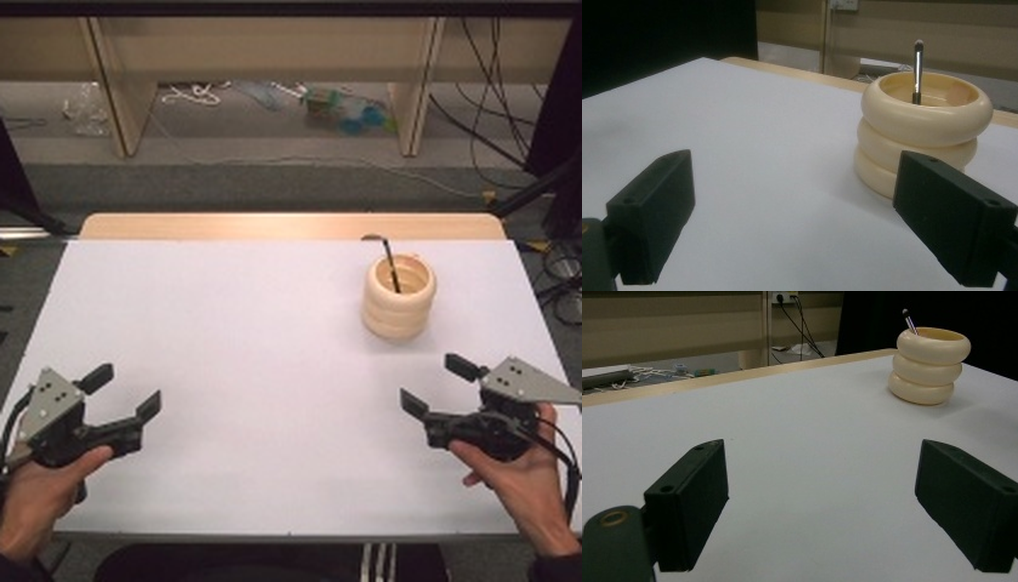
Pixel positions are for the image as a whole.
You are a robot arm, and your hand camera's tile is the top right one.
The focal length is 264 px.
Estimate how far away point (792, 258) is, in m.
0.21
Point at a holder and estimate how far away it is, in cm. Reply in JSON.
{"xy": [923, 130], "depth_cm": 20.0}
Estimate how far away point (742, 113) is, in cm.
42.7
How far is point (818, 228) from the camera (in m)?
0.24
